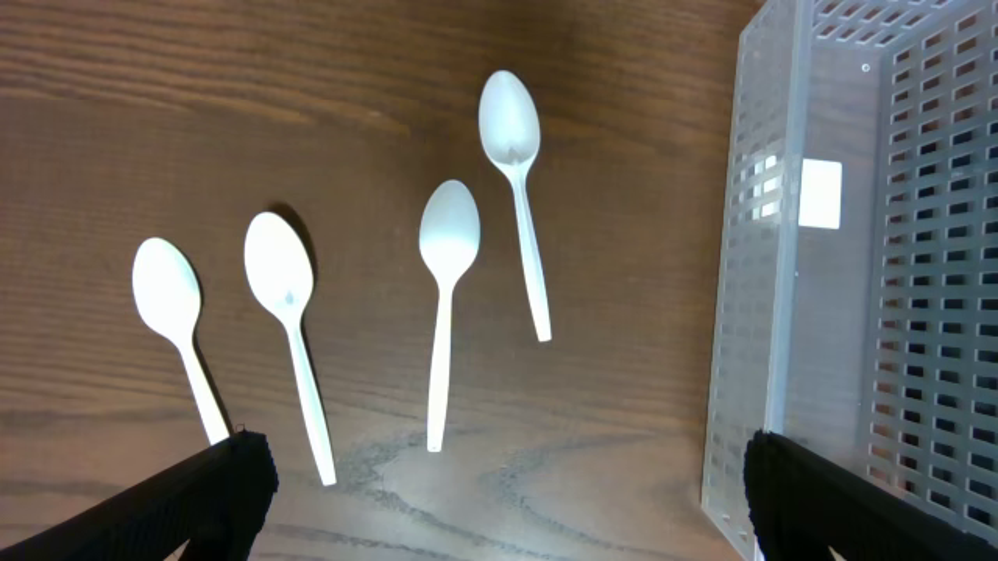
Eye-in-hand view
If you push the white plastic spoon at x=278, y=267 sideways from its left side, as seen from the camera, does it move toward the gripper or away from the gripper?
Toward the gripper

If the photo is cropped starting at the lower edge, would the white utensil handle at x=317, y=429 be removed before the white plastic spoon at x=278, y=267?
Yes

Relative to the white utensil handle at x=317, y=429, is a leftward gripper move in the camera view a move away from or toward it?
Toward

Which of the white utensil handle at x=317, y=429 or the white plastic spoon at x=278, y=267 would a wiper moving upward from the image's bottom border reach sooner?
The white utensil handle

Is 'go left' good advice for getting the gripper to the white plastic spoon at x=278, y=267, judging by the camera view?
Yes

